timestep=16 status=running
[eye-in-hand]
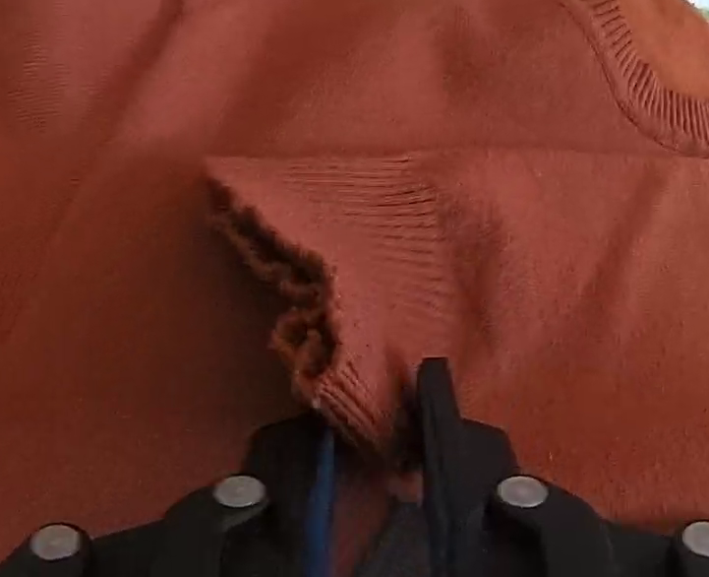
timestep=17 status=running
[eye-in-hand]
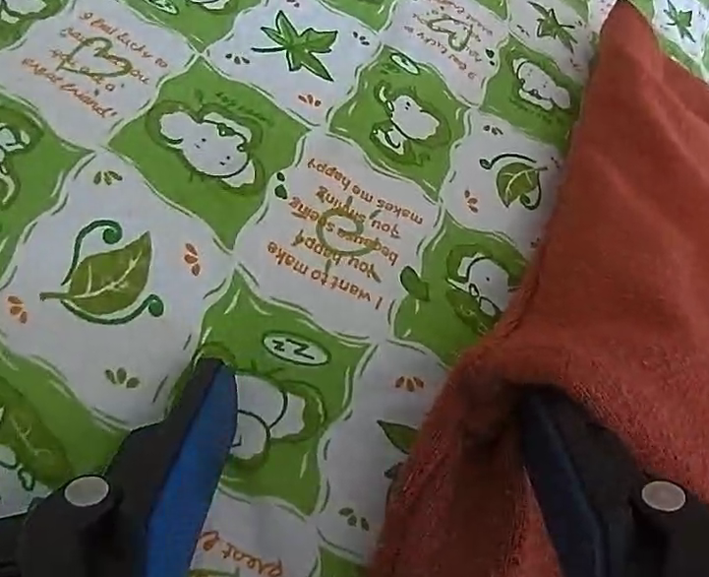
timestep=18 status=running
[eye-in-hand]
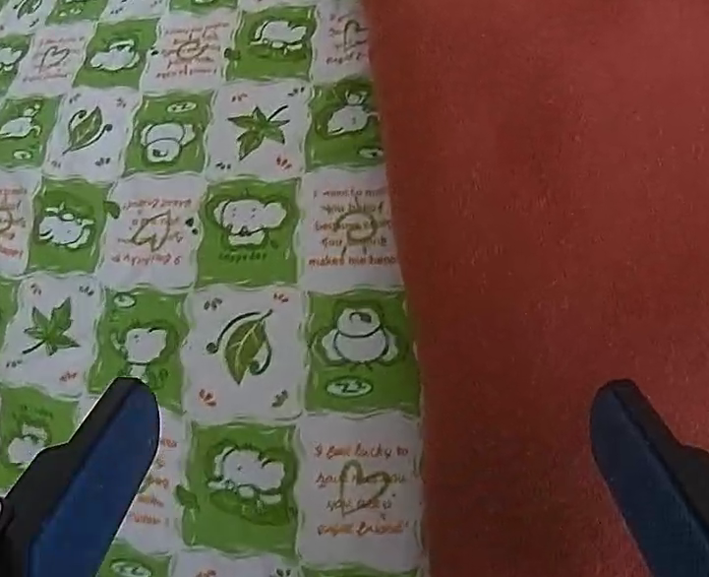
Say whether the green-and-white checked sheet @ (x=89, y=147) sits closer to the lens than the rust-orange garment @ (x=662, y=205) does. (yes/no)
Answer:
No
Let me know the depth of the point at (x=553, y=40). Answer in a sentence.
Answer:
The point at (x=553, y=40) sits about 7.8 inches away.
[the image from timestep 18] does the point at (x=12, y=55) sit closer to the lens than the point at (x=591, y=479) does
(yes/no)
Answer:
No
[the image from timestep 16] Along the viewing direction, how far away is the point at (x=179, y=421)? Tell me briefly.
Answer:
About 4.6 inches.
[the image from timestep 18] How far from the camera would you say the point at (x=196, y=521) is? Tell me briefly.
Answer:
Roughly 7.4 inches from the viewpoint.
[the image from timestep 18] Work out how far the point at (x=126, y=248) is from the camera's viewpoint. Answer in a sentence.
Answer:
It's 9.0 inches away.
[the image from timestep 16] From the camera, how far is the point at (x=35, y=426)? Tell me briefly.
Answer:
About 4.2 inches.
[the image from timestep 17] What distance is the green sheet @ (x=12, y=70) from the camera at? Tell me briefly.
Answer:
Somewhere near 5.0 inches.
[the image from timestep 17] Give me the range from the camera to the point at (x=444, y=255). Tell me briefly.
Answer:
About 6.2 inches from the camera.
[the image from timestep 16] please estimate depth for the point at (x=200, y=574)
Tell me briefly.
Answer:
About 2.6 inches from the camera.
